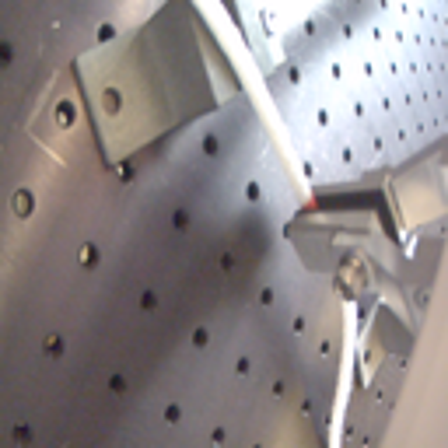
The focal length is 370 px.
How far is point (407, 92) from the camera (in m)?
0.229
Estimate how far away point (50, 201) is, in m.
0.100
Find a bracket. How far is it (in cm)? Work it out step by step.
Location: (131, 92)
Edge pixels: (90, 113), (199, 50)
Apparent span = √((199 − 90)² + (113 − 50)²) = 126 px
Real span ≈ 3.6 cm
Depth = focal length × real span / apparent span = 370 × 3.6 / 126 = 10.6 cm
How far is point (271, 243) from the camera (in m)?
0.153
